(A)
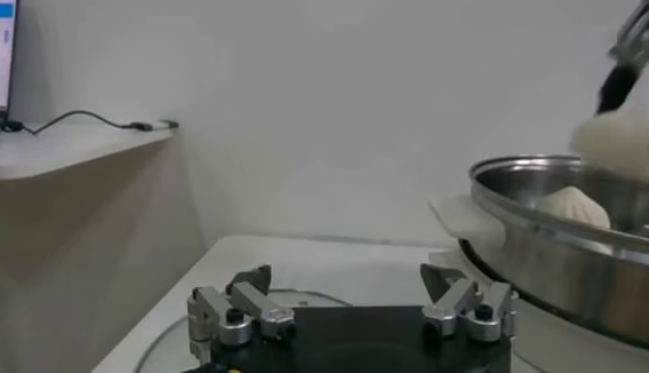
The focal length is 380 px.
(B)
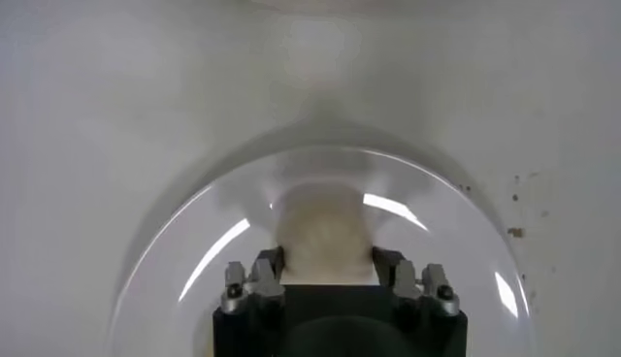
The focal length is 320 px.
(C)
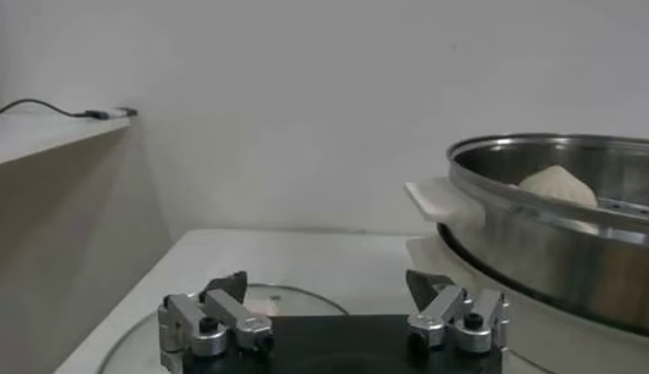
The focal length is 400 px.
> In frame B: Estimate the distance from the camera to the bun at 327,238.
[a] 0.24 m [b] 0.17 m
a
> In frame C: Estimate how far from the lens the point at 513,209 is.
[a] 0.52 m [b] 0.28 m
b
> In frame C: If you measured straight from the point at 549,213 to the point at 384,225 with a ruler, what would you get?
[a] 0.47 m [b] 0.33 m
a
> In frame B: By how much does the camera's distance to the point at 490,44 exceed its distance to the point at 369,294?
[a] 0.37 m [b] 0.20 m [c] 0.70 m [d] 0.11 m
d
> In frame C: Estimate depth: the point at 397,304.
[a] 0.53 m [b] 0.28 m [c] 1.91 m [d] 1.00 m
a
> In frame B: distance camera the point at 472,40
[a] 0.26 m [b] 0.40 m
a
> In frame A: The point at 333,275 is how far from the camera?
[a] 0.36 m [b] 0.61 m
b
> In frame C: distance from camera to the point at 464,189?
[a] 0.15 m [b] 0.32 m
b
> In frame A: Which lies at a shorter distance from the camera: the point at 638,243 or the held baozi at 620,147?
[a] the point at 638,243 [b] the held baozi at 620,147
a
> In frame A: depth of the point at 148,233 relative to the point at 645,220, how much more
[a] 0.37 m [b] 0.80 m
a
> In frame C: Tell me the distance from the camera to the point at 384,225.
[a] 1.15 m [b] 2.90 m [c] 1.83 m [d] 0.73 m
d
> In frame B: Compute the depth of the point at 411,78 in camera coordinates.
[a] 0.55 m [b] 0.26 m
b
